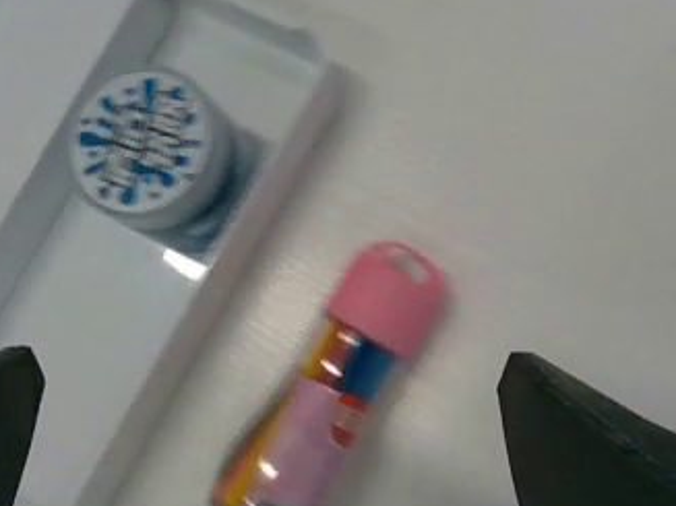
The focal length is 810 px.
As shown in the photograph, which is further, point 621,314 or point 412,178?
point 412,178

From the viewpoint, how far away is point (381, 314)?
12.81 inches

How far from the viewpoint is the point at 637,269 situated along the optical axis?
351 mm

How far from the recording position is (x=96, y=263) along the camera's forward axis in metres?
0.388

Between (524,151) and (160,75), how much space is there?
0.163 m

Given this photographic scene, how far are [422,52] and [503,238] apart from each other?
0.315ft

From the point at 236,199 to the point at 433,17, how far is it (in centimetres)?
13.0

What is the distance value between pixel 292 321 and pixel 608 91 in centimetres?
17.5

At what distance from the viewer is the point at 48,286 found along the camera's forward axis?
39.0 cm

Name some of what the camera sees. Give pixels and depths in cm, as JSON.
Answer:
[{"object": "cylinder", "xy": [325, 399], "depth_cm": 32.2}]

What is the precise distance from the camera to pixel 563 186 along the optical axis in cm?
36.3

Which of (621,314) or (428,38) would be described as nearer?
(621,314)

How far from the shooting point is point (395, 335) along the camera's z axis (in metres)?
0.327

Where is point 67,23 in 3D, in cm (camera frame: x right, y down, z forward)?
(-14.0, -11.9, 41.4)

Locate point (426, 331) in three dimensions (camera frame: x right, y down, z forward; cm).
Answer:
(3.7, 3.3, 34.3)

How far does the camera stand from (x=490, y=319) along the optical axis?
1.171 feet

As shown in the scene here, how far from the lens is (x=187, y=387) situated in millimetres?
372

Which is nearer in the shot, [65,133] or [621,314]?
[621,314]
